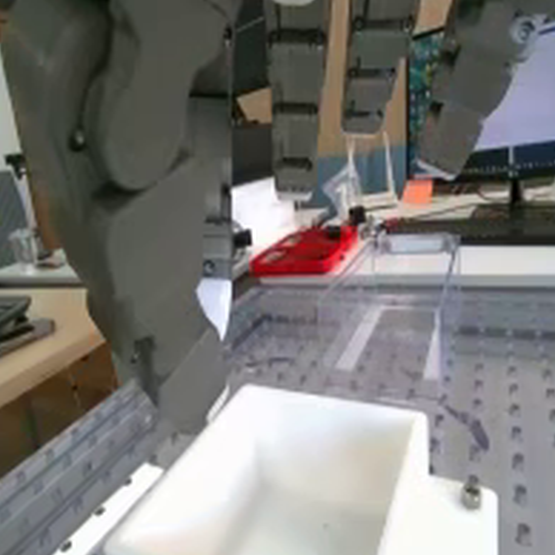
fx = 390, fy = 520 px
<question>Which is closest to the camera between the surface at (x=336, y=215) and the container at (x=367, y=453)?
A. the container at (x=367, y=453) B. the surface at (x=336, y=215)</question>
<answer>A.</answer>
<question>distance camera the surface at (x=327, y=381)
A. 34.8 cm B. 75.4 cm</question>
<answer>A.</answer>
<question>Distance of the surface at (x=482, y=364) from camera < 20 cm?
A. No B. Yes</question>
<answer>A.</answer>
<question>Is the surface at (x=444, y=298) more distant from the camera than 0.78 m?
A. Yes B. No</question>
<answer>B.</answer>
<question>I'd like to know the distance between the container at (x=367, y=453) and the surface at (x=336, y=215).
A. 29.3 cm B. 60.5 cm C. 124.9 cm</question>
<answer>C.</answer>
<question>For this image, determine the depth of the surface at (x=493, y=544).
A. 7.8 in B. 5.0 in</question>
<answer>A.</answer>
